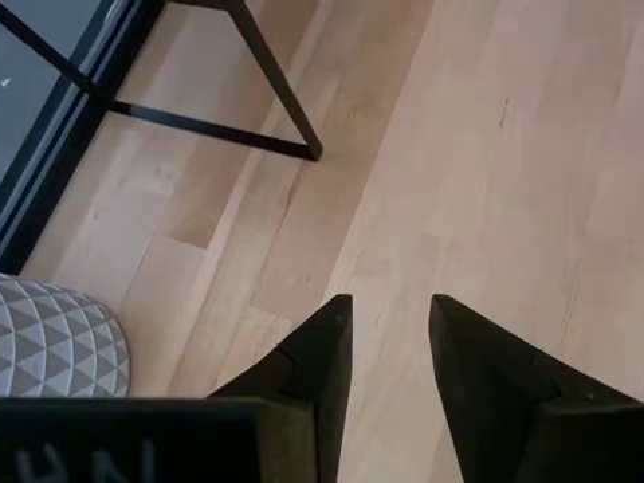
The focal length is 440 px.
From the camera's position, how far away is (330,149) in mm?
316

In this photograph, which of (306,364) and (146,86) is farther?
(146,86)

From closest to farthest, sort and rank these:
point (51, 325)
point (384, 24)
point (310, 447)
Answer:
point (310, 447) < point (51, 325) < point (384, 24)

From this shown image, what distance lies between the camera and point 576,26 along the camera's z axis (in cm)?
30.0

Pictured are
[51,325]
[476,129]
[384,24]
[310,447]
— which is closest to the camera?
[310,447]

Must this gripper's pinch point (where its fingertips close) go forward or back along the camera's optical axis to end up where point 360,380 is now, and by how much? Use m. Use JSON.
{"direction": "forward", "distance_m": 0.148}

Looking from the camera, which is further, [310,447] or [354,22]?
[354,22]

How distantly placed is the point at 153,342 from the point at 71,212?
0.138 meters

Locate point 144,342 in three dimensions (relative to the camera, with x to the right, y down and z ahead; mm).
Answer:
(-121, 69, 302)

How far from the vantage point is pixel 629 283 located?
0.770 ft

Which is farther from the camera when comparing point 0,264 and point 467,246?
point 0,264

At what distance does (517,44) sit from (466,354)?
0.305 meters

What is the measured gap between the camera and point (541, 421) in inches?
2.07

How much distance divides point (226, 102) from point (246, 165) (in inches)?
2.54

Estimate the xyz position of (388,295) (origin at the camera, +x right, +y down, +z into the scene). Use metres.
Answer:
(0.042, 0.034, 0.269)

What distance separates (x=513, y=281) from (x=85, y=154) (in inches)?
13.75

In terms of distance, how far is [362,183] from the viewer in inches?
11.81

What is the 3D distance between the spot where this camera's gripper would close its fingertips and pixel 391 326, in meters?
0.159

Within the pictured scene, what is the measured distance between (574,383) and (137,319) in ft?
0.986

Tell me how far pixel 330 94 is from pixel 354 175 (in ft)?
0.242

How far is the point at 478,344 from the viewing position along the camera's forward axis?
75 millimetres

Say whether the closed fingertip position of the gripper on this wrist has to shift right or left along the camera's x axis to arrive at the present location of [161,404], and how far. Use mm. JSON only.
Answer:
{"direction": "left", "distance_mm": 31}

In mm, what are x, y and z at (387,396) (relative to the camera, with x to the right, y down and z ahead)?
(38, 90, 249)

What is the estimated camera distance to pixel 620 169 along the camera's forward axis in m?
0.257

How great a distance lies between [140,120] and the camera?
1.224 feet

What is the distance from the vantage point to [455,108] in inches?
11.87

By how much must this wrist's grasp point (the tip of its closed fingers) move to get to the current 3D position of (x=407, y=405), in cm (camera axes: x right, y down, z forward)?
(3.2, 7.4, 13.6)
